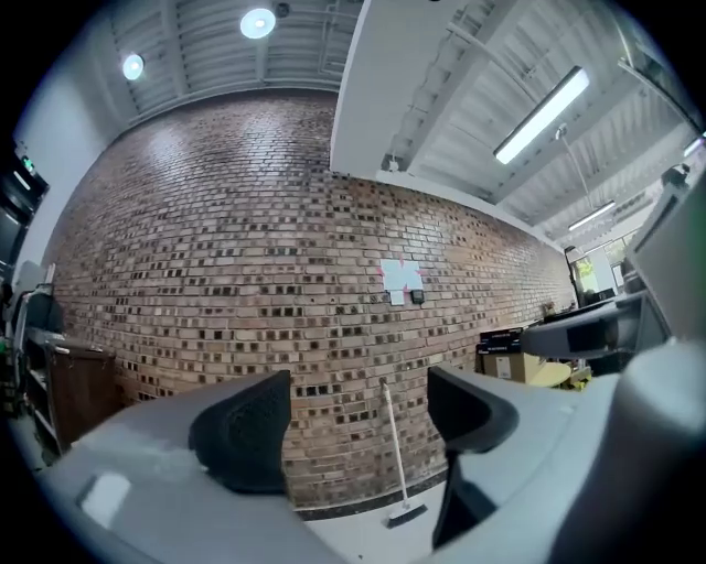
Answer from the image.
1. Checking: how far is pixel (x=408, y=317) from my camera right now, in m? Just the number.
1.004
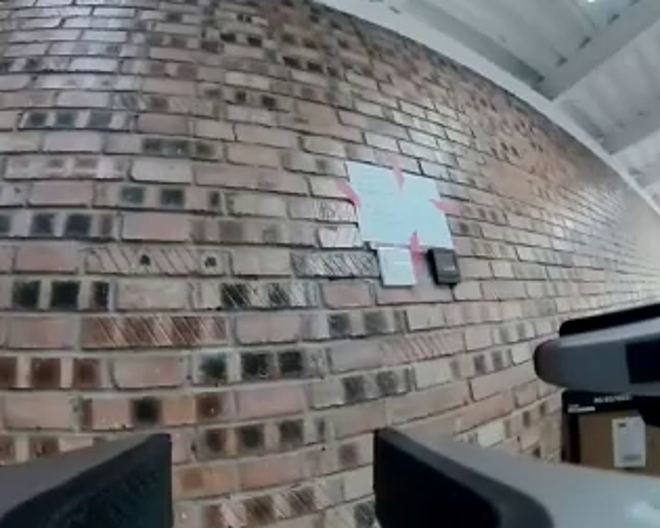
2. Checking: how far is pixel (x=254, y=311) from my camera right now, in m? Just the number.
0.528
